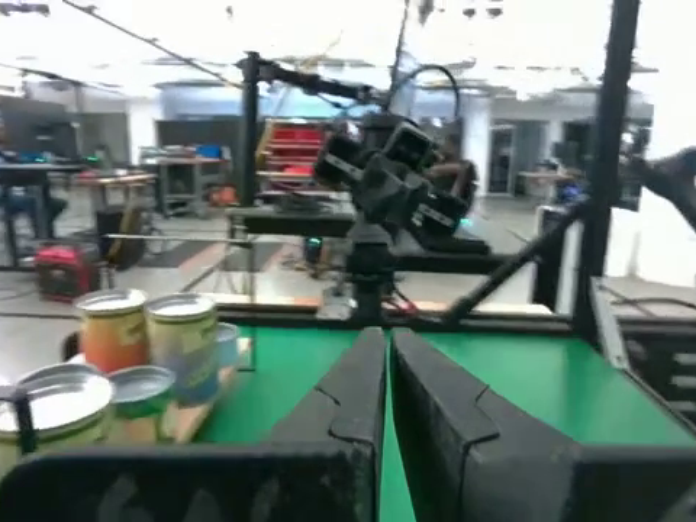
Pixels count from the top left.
Depth estimate for pixel [519, 129], please. Measure in metres.
4.49 m
In this image, which is closer: pixel [179, 47] or pixel [299, 84]?
Pixel [299, 84]
Can you tell how far pixel [550, 318] is from the camera? Measure in metres.
0.82 m
How far off is pixel [554, 248] from pixel [482, 74]? Measure in metres.
4.13 m
Let me know the depth of pixel [482, 74]. Measure in metres.
4.41 m
Which is farther out, pixel [532, 106] or pixel [554, 248]?
Pixel [532, 106]
